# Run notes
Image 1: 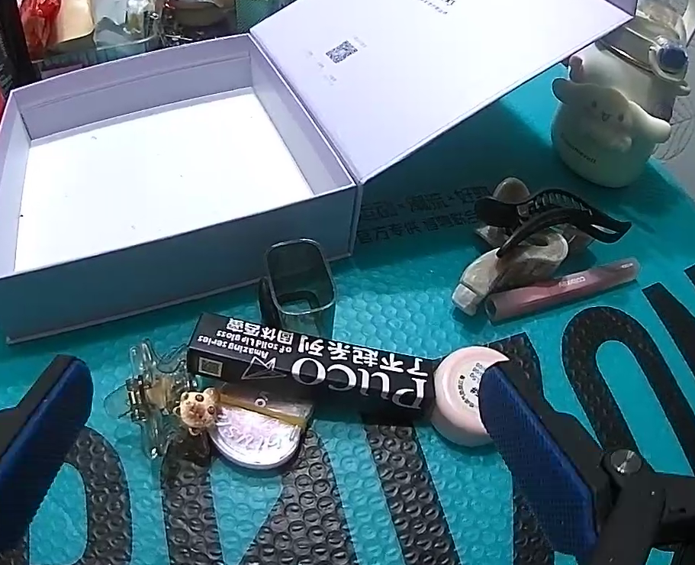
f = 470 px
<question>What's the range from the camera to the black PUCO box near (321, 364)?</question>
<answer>22 cm</answer>
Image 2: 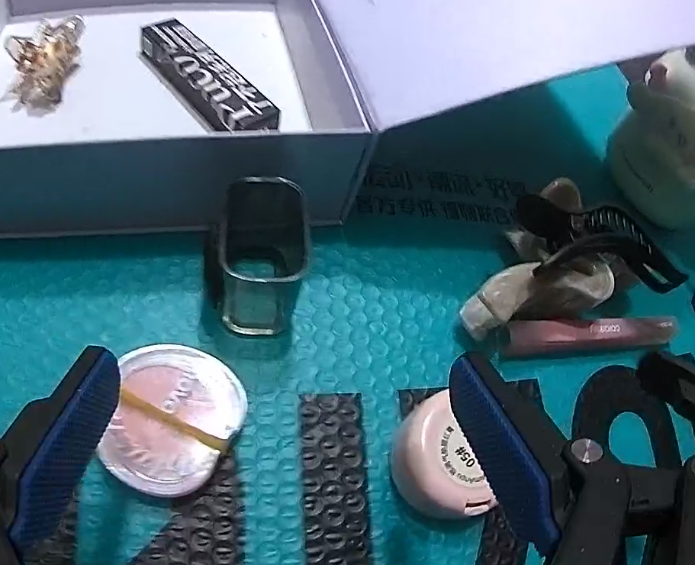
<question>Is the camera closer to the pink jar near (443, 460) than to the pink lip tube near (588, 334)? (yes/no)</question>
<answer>yes</answer>
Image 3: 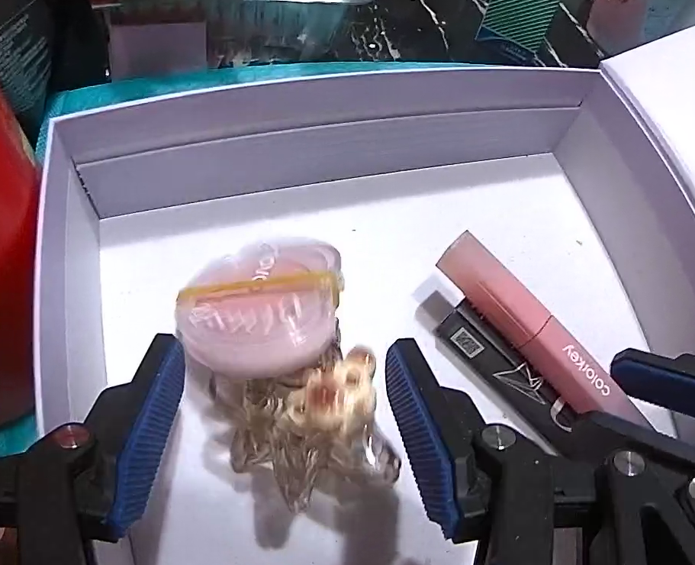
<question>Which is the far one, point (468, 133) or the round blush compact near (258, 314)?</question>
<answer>point (468, 133)</answer>
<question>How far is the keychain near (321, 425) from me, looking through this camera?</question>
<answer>11 cm</answer>
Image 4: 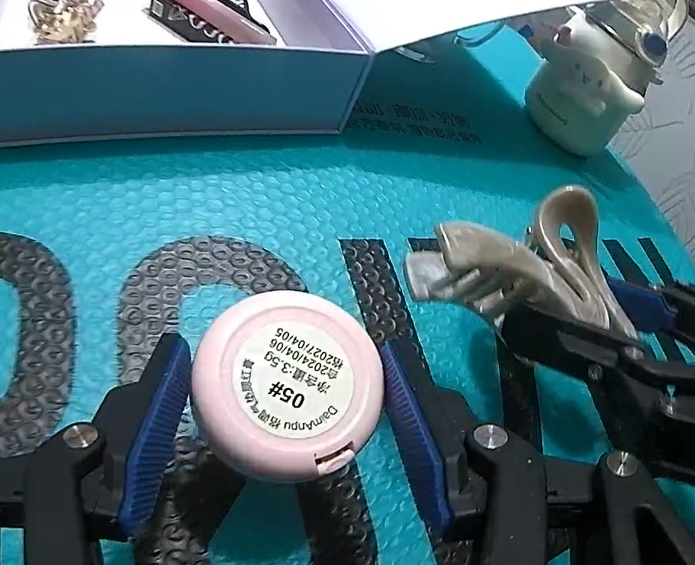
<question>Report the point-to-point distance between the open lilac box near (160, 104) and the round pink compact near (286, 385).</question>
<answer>17 cm</answer>
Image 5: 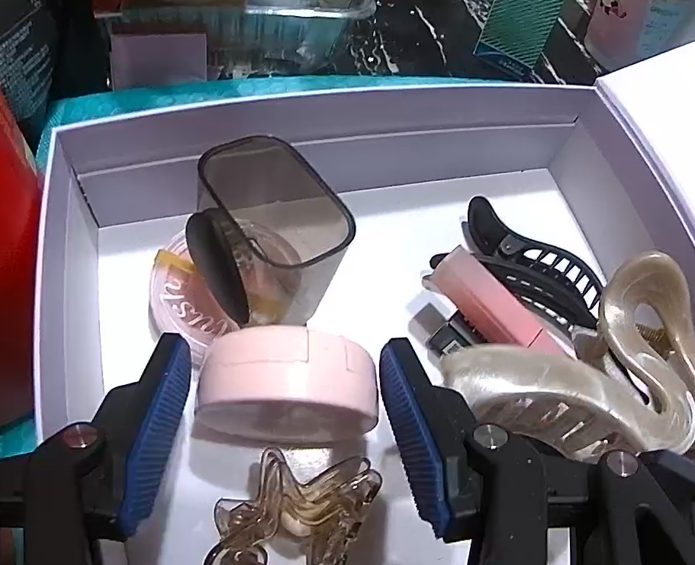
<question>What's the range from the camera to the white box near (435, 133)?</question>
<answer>18 cm</answer>
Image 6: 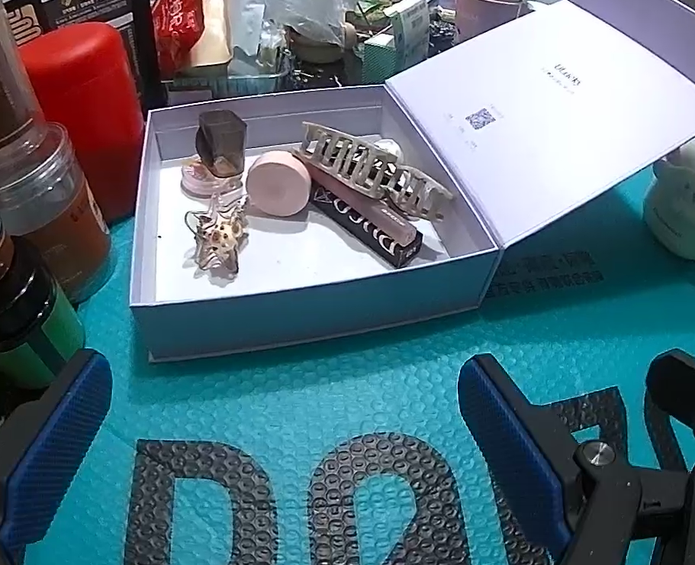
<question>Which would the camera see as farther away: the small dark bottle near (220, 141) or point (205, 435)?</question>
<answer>the small dark bottle near (220, 141)</answer>
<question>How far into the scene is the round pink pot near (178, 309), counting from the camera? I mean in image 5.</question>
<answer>15 cm</answer>
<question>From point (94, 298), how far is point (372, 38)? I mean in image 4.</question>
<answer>20 cm</answer>
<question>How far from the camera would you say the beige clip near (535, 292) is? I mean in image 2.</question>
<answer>19 cm</answer>
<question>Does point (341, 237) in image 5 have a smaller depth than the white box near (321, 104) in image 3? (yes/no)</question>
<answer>yes</answer>
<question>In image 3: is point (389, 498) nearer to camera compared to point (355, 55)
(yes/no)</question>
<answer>yes</answer>
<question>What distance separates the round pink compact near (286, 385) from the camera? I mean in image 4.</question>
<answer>11 cm</answer>
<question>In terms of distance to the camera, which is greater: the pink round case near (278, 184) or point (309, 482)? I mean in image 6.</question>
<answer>the pink round case near (278, 184)</answer>
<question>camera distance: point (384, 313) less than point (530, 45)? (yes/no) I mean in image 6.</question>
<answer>yes</answer>
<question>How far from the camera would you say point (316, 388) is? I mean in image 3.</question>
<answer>11 cm</answer>
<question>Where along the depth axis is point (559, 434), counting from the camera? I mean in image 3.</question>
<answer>15 cm</answer>
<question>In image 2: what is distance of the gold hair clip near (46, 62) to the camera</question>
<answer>19 cm</answer>
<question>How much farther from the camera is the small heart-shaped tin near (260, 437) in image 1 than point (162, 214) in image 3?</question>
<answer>4 cm</answer>
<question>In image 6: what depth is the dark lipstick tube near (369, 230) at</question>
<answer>34 cm</answer>
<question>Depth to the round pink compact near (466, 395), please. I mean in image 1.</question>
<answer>22 cm</answer>
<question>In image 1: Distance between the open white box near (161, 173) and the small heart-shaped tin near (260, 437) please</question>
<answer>22 cm</answer>
